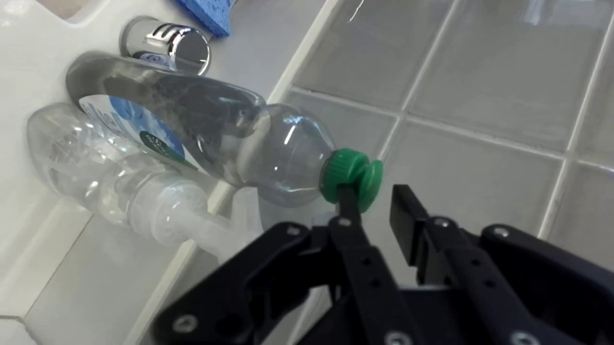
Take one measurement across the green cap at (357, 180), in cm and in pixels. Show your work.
True span ≈ 2.9 cm
Edge pixels: (323, 169), (379, 188)
Apparent span = √((379 − 323)² + (188 − 169)²) = 59 px
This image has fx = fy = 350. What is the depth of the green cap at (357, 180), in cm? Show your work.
Depth = focal length × true span ÷ apparent span = 350 × 2.9 ÷ 59 = 17.2 cm
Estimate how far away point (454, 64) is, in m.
0.254
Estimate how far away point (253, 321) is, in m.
0.088
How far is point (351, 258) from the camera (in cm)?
9.8
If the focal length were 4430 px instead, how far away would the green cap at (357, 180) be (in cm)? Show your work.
Depth = focal length × true span ÷ apparent span = 4430 × 2.9 ÷ 59 = 217.7 cm
